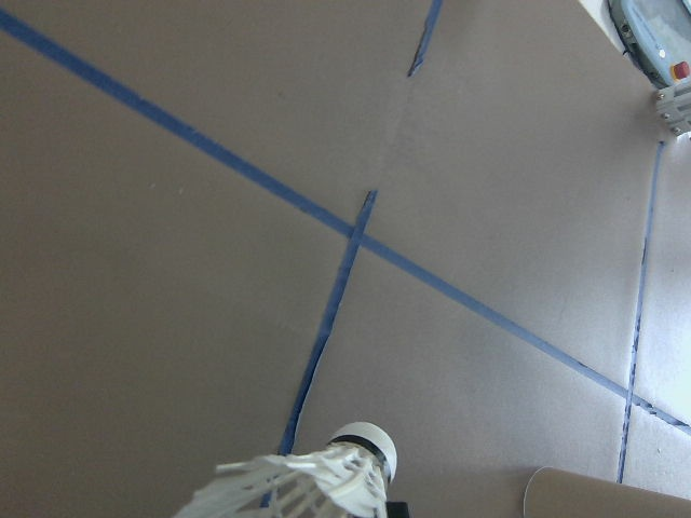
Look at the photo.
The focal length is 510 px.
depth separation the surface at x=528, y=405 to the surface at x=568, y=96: 4 inches
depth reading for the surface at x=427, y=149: 17 inches
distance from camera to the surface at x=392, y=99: 16 inches
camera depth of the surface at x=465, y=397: 17 inches
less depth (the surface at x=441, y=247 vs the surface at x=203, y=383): The surface at x=203, y=383
